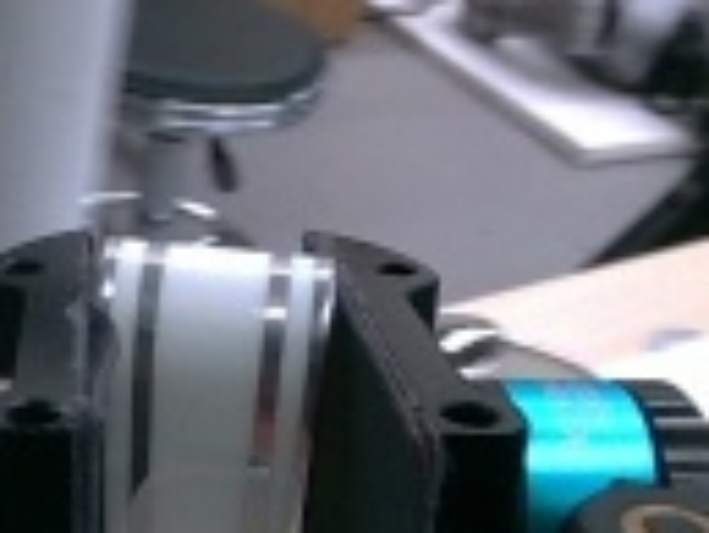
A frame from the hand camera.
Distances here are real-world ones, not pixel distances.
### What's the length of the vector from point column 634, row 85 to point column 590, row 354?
That's roughly 2.03 m.

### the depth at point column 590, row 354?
It's 0.62 m away.

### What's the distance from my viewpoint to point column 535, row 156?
2.35 m from the camera.

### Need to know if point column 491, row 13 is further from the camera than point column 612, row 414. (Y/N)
Y

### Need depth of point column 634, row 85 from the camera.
2.57 m from the camera.

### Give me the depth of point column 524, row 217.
Roughly 2.15 m.

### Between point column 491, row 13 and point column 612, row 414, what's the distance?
2.67 m or so.

